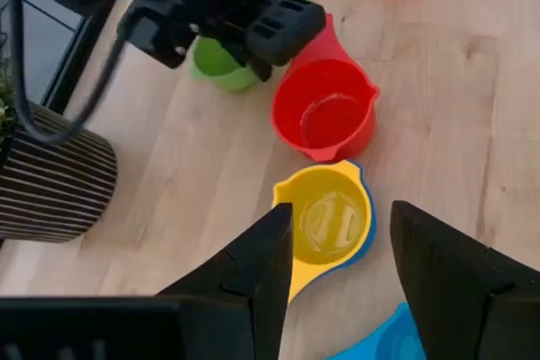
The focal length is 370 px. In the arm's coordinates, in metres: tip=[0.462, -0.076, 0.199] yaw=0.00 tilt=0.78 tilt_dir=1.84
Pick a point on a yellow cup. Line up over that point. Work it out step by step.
Yellow cup: pixel (325, 221)
Spot straight below the gripper: (391, 276)
Gap right in the image ≈ -0.050 m
Gap up in the image ≈ 0.046 m
Image right, in the arm's axes = (cos(yaw), sin(yaw)) = (cos(0.00), sin(0.00)) = (1.000, 0.000)
Image up, in the arm's axes = (-sin(yaw), cos(yaw)) = (0.000, 1.000)
Move = gap right × image right + gap up × image up = -0.050 × (1.000, 0.000) + 0.046 × (0.000, 1.000) = (-0.050, 0.046) m
New position = tip + move = (0.462, -0.076) + (-0.050, 0.046) = (0.412, -0.030) m
Distance to move = √((-0.050)² + 0.046²) = 0.068 m
Already lined up (within 0.02 m)? 0.068 ≥ 0.02, so no
